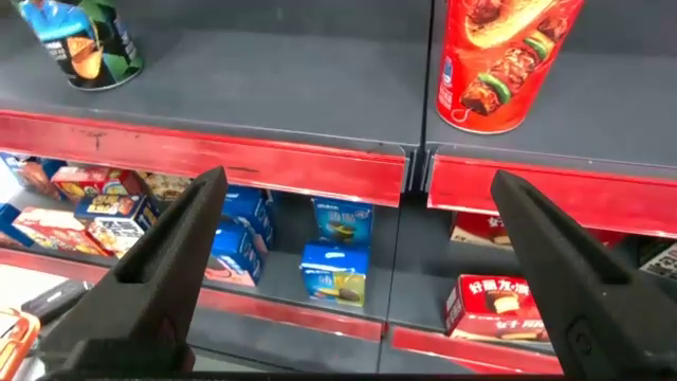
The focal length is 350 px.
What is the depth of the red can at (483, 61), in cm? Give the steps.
Real size ≈ 6.5 cm
Endpoints: (441, 58), (549, 68)
Size in the image = √((549 - 441)² + (68 - 58)²) = 108 px
Depth = focal length × real size / size in the image = 350 × 6.5 / 108 = 21.1 cm
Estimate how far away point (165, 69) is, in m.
0.324
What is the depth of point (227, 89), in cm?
29.8
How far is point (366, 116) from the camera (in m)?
0.265
